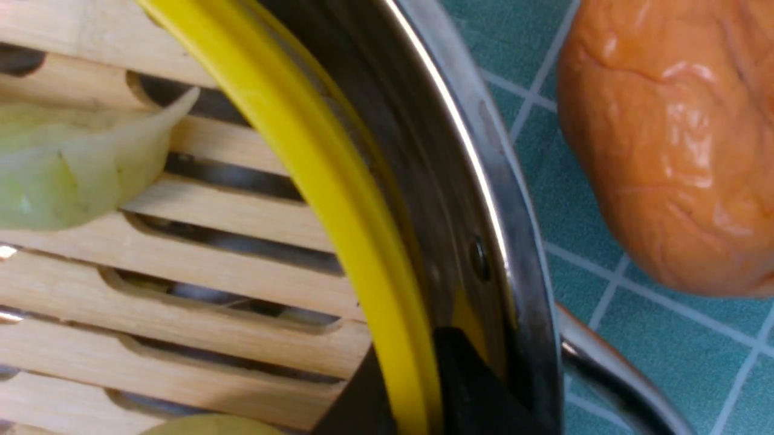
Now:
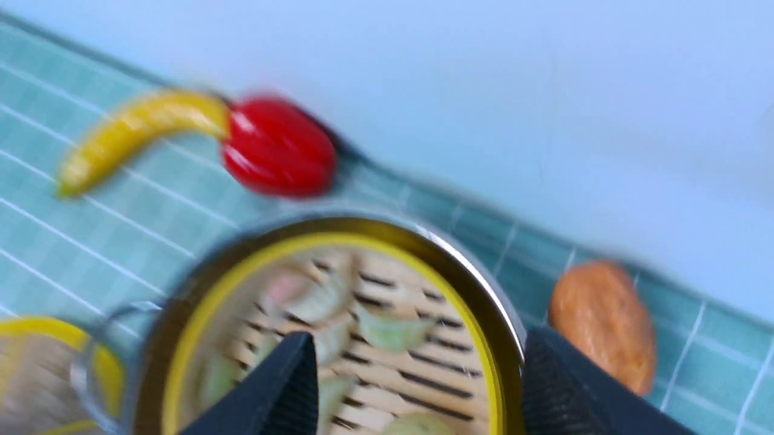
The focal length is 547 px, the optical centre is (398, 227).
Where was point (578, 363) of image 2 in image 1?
on the gripper
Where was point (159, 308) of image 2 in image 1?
out of view
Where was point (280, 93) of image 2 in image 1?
out of view
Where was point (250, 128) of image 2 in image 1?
out of view
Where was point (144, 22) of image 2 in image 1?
out of view
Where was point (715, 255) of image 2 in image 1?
out of view
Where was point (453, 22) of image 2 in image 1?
out of view
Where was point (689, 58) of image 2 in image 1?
out of view
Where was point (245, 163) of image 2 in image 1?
out of view
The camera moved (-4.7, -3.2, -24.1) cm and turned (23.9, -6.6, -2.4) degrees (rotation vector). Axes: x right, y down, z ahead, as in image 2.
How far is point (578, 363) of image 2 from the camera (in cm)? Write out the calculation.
Match in image 1: it moves with the camera, so can't triangulate
Estimated depth ~ 9.7 cm
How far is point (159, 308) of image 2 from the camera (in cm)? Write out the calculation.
Match in image 1: out of view, so can't triangulate
Estimated depth ~ 37.8 cm
